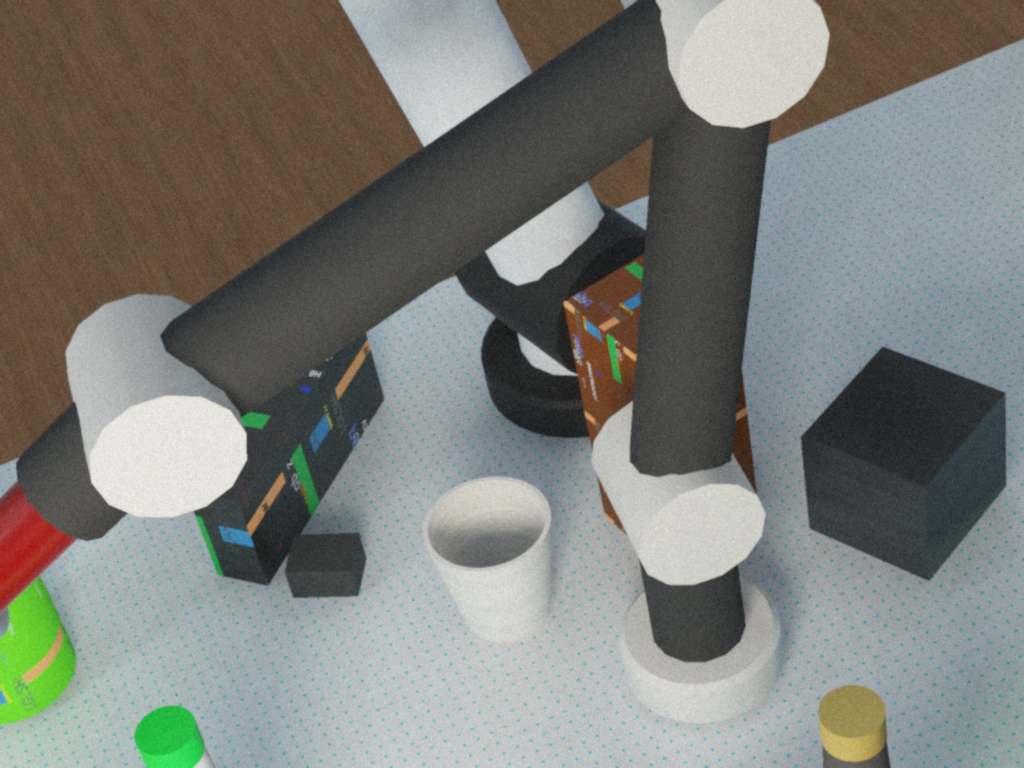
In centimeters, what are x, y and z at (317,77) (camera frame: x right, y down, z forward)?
(-31.3, -49.3, 340.2)

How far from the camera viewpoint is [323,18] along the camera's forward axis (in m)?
3.531

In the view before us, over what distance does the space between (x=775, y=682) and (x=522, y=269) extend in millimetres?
314

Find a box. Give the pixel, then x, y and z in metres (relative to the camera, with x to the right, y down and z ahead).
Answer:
(905, 461), at (0.234, 0.046, 1.258)

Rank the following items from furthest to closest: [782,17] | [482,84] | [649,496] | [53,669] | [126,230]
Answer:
[126,230], [53,669], [482,84], [649,496], [782,17]

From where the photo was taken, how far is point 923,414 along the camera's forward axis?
1285 millimetres

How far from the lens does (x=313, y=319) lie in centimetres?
97.6

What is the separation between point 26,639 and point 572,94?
54.5 cm

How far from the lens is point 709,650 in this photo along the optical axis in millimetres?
1228

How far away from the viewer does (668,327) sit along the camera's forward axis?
3.528 ft

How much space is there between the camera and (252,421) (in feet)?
4.544

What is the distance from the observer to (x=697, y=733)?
124.1cm

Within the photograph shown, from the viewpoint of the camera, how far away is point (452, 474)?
4.704 ft

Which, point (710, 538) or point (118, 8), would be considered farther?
point (118, 8)

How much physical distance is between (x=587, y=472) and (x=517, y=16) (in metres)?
2.129

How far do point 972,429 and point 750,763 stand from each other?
242 mm

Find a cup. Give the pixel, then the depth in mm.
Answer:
(491, 539), 1336 mm

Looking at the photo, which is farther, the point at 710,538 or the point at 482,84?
the point at 482,84

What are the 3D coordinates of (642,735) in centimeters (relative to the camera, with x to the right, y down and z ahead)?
(7.7, 20.7, 124.6)
